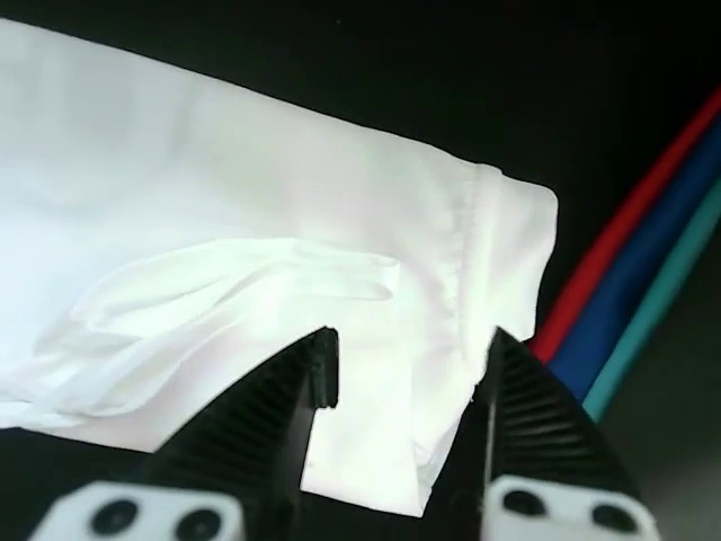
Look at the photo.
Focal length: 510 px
Operator: Which of pixel column 683, row 327 and pixel column 515, row 309 is at the front, depth-wise?
Robot: pixel column 683, row 327
Operator: Estimate how far from the lens pixel column 179, row 59 is.
Robot: 180 mm
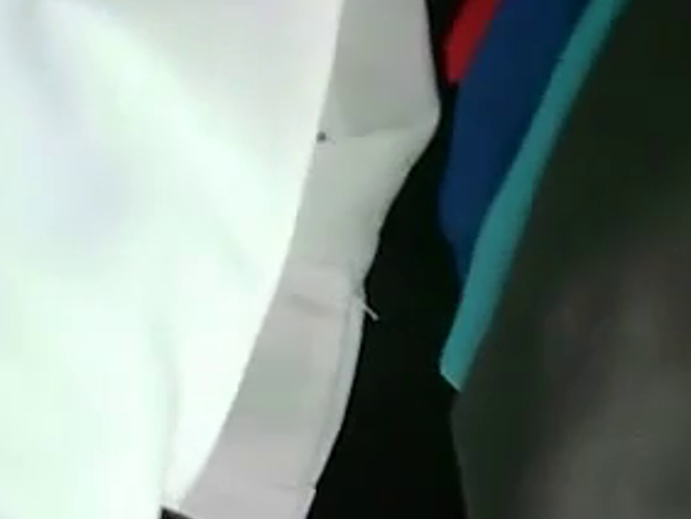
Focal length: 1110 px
Operator: Estimate how far from the lens pixel column 572, row 265 is.
Robot: 168 mm
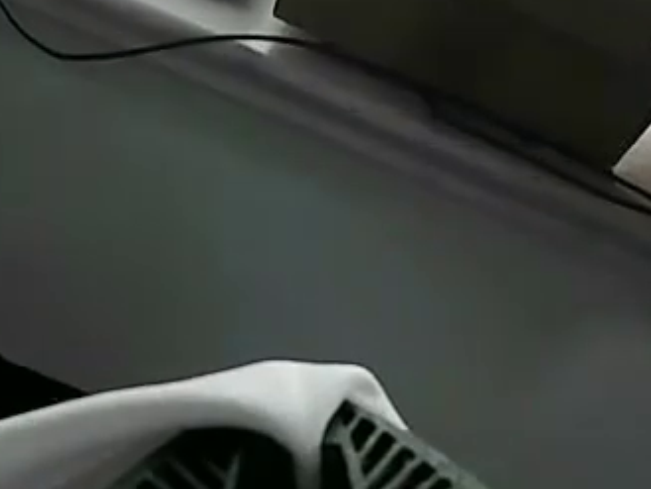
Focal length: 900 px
Operator: Estimate how far from the lens pixel column 349, row 96 is.
Robot: 482 mm
